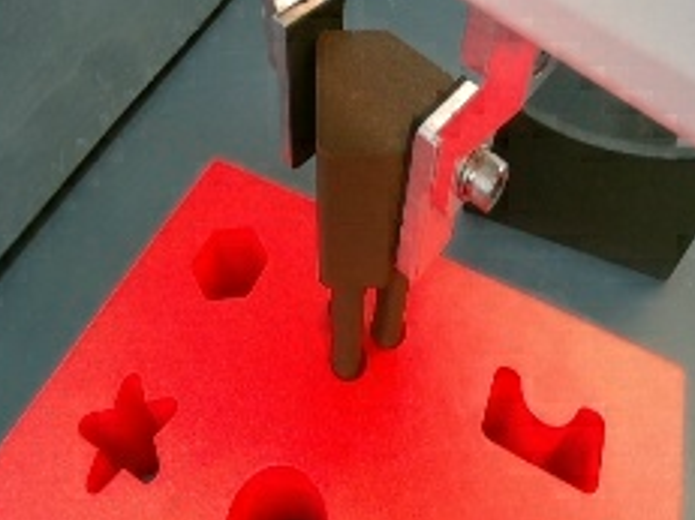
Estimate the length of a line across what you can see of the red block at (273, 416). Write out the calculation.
Physical size ≈ 25.0 cm
Edge pixels: (25, 416), (681, 416)
Size in pixels = 681 − 25 = 656 px
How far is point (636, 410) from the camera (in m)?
0.175
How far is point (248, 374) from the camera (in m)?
0.189
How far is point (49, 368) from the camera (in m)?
0.253
